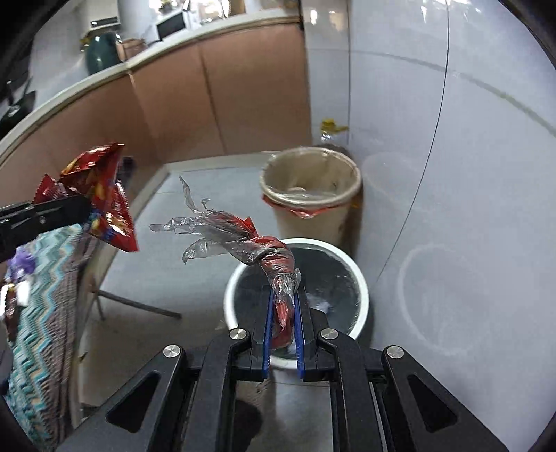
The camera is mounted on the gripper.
Query: Where along the depth axis is the point at (179, 279), counting from the camera? Reply in plain English.
Result: The camera is 0.697 metres from the point at (179, 279).
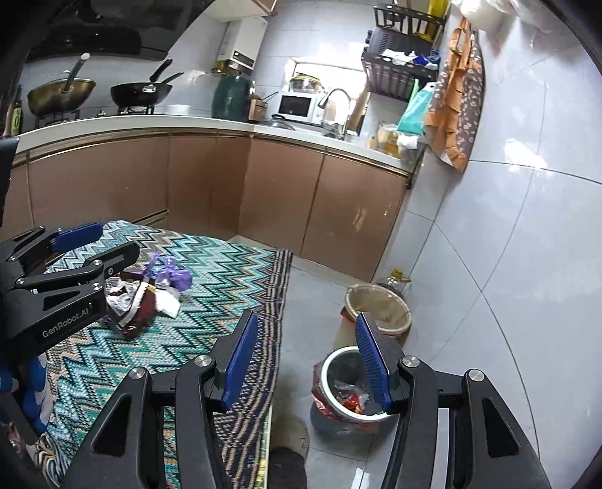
Query: Where along the depth axis is the point at (362, 292), counting from the camera? Reply in plain English.
Result: The camera is 0.931 metres from the point at (362, 292).
